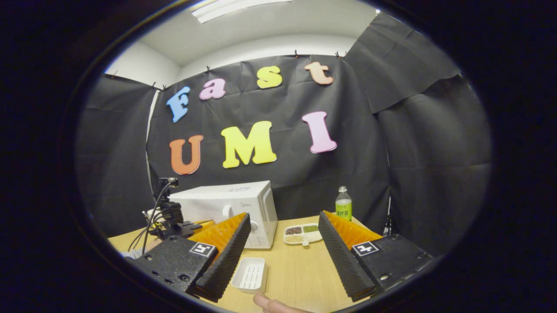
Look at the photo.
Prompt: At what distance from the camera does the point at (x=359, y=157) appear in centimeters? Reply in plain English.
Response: The point at (x=359, y=157) lies at roughly 75.6 centimeters from the camera.

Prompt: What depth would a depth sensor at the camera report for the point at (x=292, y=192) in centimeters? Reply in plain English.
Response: In camera coordinates, the point at (x=292, y=192) has a depth of 79.3 centimeters.

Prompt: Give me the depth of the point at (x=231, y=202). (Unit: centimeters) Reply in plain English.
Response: The distance between the lens and the point at (x=231, y=202) is 38.9 centimeters.

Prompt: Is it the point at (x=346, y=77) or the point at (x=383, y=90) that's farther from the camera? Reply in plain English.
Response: Of the point at (x=346, y=77) and the point at (x=383, y=90), the one sitting further away is the point at (x=346, y=77).

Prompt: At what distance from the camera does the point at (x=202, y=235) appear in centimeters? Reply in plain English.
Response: From the viewpoint of this photo, the point at (x=202, y=235) is 8.4 centimeters away.

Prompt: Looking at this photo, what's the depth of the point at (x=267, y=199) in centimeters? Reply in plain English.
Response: The estimated depth of the point at (x=267, y=199) from the camera is 52.8 centimeters.

